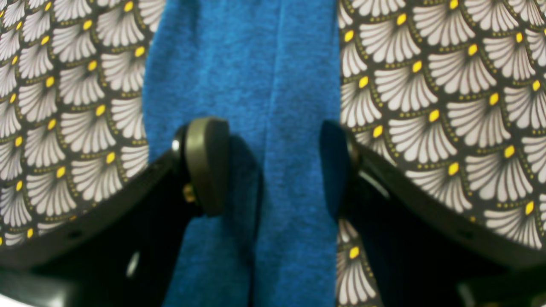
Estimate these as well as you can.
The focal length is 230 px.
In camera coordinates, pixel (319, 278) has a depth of 11 centimetres.
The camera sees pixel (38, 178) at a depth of 12 centimetres.
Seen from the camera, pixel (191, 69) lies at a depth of 13 centimetres.
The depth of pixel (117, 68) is 13 centimetres.
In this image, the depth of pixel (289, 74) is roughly 12 centimetres.
